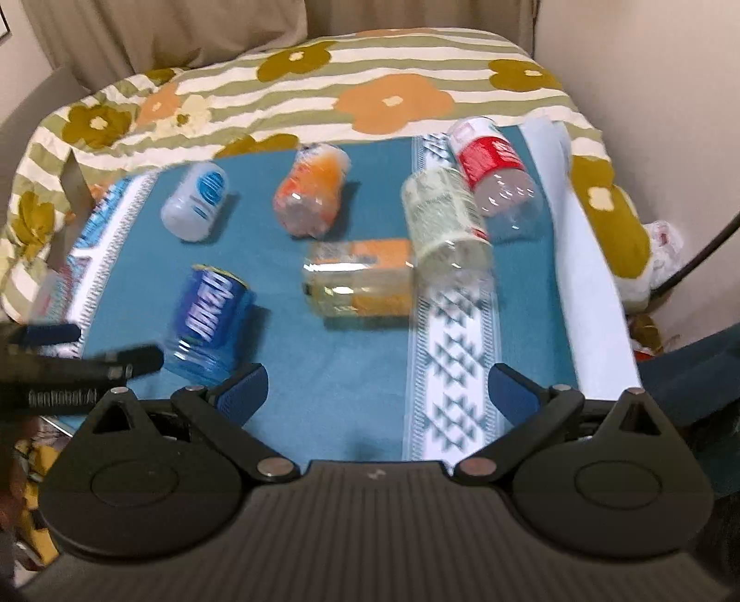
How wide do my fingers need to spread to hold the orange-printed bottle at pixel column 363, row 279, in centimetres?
Around 5.4 centimetres across.

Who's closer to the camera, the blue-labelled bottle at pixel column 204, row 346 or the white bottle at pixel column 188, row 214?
Looks like the blue-labelled bottle.

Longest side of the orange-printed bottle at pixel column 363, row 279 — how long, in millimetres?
Roughly 77 millimetres.

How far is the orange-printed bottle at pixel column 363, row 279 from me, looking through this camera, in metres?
Maybe 0.237 metres.

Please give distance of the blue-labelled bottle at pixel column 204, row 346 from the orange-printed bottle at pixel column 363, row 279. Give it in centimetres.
That's roughly 12.6 centimetres.

